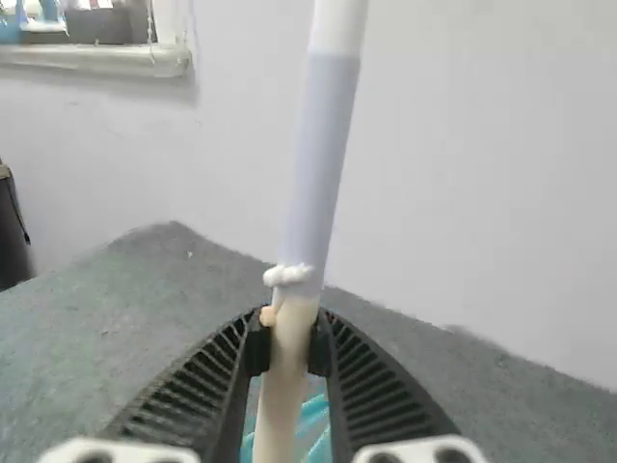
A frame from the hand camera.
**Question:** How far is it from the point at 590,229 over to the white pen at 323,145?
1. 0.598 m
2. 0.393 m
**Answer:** 2

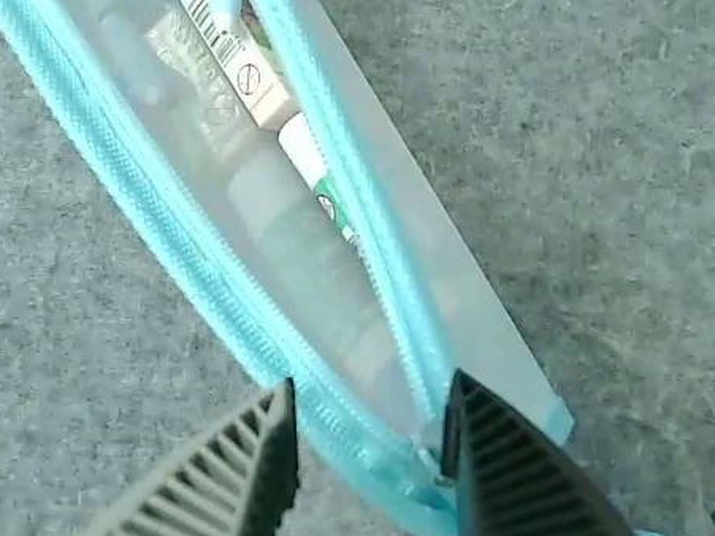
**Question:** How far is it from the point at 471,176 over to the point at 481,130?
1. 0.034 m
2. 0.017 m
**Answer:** 2

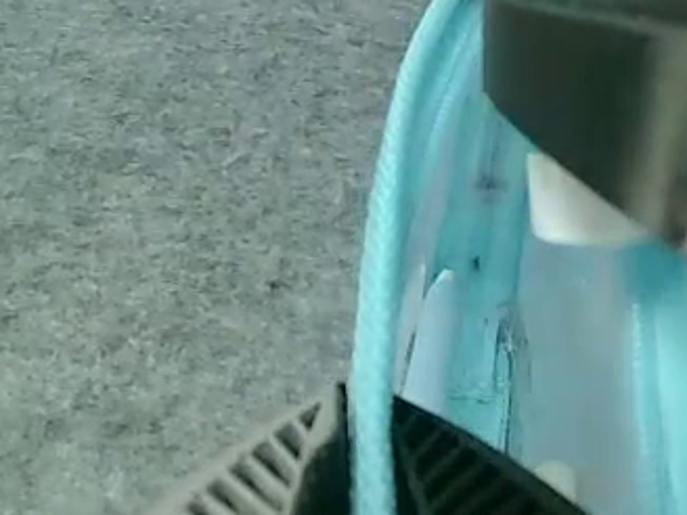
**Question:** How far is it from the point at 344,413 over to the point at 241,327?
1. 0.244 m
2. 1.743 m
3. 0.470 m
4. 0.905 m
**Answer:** 1

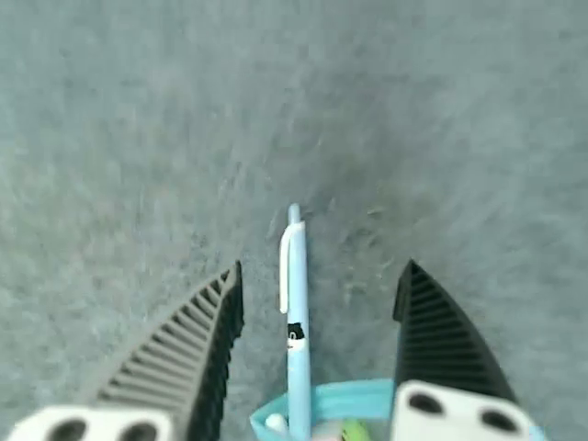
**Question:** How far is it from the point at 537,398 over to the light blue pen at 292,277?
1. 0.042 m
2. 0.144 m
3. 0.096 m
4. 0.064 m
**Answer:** 2

